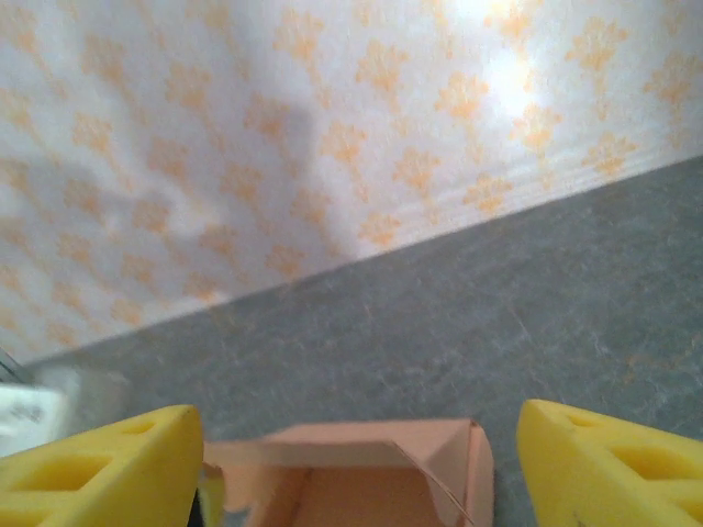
Seen from the camera, of pixel (x=354, y=188) and pixel (x=475, y=19) the further one is pixel (x=354, y=188).
The distance between the lens and pixel (x=316, y=91) is 0.48 metres.
A string stretched from pixel (x=525, y=262) to pixel (x=354, y=188) would measure 0.22 metres.
The camera depth at pixel (x=525, y=262) is 0.46 metres.
The camera depth at pixel (x=508, y=356) is 0.37 metres.
The camera depth at pixel (x=90, y=447) is 0.07 metres.
The depth of pixel (x=601, y=439) is 0.07 metres.
